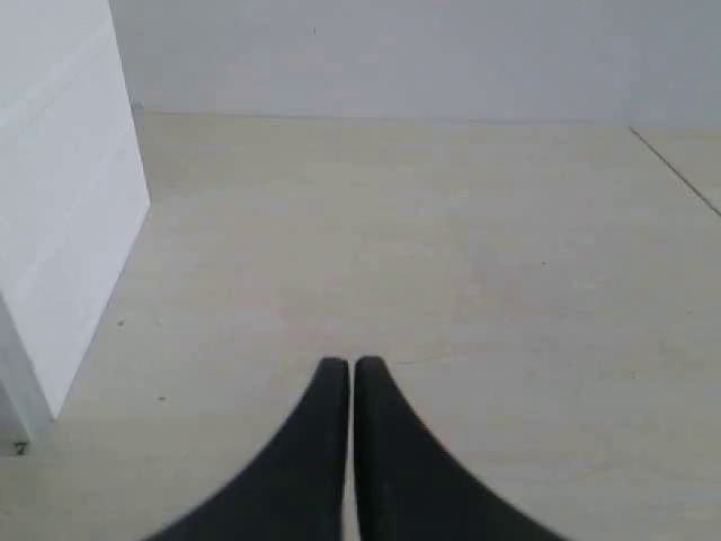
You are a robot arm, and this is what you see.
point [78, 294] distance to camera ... 323 millimeters
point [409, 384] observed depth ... 317 millimeters
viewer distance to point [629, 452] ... 285 millimeters
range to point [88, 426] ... 288 millimeters
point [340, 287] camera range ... 387 millimeters
